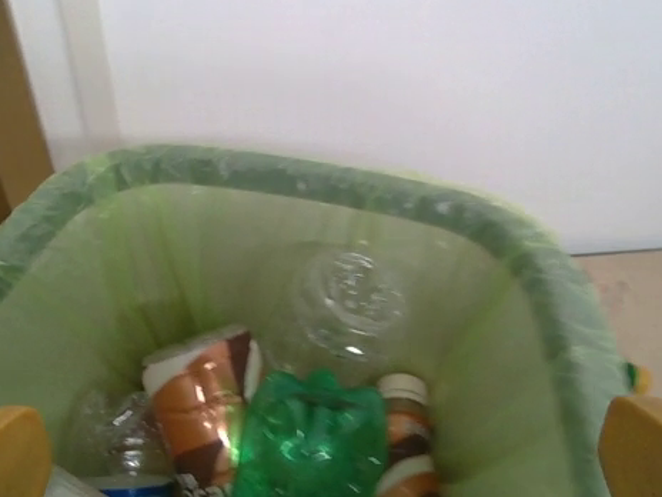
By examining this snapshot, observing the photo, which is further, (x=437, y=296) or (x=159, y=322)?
(x=159, y=322)

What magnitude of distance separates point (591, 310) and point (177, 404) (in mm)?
189

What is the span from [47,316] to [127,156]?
0.281 ft

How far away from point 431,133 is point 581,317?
35.1 centimetres

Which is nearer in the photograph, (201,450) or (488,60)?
(201,450)

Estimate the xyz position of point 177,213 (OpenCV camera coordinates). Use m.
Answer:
(-0.083, -0.019, 0.297)

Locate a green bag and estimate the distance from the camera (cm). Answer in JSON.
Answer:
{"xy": [334, 176], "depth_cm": 28.4}

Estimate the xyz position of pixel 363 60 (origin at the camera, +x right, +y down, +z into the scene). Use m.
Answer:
(0.028, -0.165, 0.484)

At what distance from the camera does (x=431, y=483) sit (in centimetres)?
30.2

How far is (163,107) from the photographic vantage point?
48.4 centimetres

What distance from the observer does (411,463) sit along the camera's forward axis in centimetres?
30.6

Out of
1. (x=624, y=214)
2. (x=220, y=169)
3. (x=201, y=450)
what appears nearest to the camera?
(x=201, y=450)

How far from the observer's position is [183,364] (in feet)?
0.867

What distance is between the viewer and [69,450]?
0.931 ft

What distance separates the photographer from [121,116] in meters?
0.482

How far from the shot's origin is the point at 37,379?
0.820 feet

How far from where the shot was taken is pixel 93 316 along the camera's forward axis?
0.945ft

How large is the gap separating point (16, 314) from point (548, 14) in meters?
0.472
